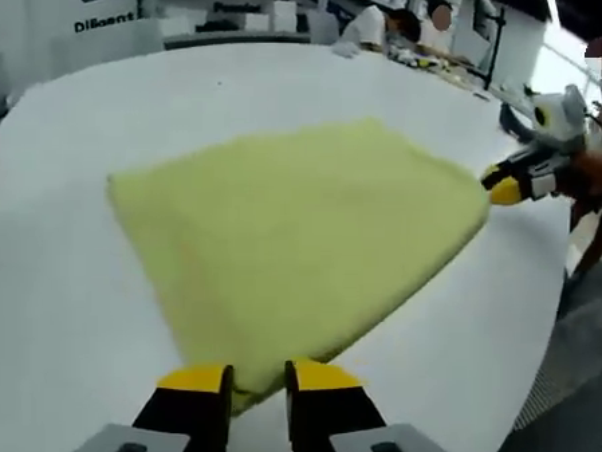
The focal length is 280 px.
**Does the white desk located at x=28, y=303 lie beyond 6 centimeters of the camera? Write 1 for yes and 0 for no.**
1

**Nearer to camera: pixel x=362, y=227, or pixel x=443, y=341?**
Looks like pixel x=443, y=341.

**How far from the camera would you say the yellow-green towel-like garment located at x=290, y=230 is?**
I'd say 20.6 centimeters.

